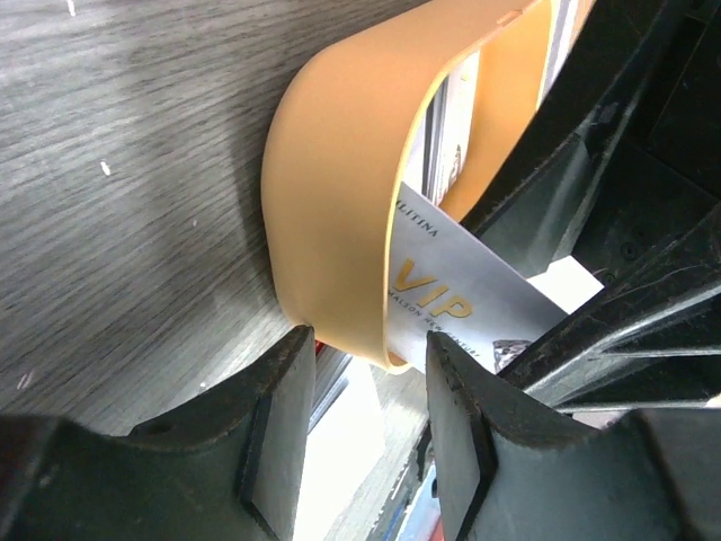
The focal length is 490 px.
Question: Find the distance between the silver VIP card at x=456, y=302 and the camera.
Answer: 13.5 centimetres.

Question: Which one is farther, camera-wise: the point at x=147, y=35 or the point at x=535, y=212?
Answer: The point at x=535, y=212.

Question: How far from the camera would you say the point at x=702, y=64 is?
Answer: 12.3 centimetres.

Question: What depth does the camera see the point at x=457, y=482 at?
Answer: 8.6 centimetres.

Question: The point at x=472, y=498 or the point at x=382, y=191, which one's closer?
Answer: The point at x=472, y=498.

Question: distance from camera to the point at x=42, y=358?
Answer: 9.3 centimetres.

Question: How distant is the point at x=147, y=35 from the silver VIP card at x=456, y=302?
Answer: 9.6 centimetres.

